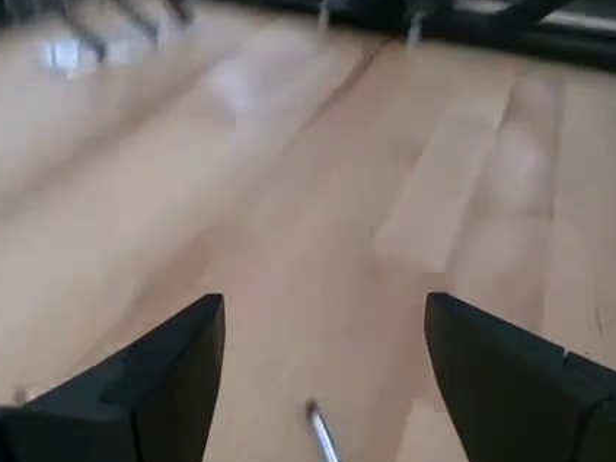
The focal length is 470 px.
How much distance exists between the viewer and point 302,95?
41.8 cm

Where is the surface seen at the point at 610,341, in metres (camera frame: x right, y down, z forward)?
(0.148, 0.054, 0.235)

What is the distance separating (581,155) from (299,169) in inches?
8.53

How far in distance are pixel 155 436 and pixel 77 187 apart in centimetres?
28.1

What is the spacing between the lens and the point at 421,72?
0.469 m

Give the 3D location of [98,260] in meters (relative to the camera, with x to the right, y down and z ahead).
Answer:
(-0.117, 0.016, 0.257)

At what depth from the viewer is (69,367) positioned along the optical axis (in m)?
0.207

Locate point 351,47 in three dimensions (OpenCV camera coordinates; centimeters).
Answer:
(4.6, -19.7, 50.9)

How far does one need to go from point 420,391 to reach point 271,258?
4.15 inches

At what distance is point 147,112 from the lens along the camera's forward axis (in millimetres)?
384

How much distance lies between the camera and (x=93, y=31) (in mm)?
468

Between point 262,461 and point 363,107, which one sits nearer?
point 262,461

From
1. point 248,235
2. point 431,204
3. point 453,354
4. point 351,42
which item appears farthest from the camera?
point 351,42

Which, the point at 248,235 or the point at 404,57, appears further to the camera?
the point at 404,57

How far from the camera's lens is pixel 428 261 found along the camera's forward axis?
0.270 meters

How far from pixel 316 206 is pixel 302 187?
0.022 metres

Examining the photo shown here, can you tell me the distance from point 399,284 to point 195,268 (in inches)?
4.37

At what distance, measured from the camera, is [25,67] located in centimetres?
44.3

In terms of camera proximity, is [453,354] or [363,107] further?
[363,107]

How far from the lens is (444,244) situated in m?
0.282

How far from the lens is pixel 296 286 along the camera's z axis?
0.251 metres

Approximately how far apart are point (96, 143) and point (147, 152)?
4.2cm

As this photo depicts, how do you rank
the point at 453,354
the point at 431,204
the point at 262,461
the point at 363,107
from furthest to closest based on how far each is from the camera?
the point at 363,107 > the point at 431,204 > the point at 262,461 > the point at 453,354
